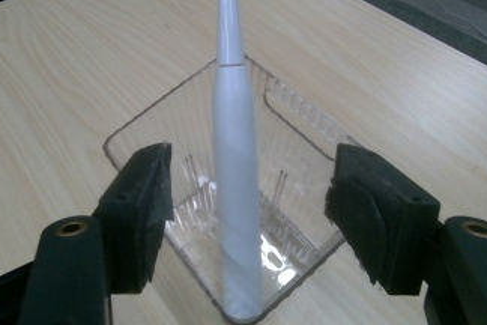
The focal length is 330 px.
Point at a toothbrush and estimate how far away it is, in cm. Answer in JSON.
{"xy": [235, 160], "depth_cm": 17.4}
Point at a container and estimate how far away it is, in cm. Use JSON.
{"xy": [152, 122], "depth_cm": 17.7}
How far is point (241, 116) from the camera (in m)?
0.17
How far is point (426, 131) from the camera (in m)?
0.29
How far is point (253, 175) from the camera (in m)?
0.18
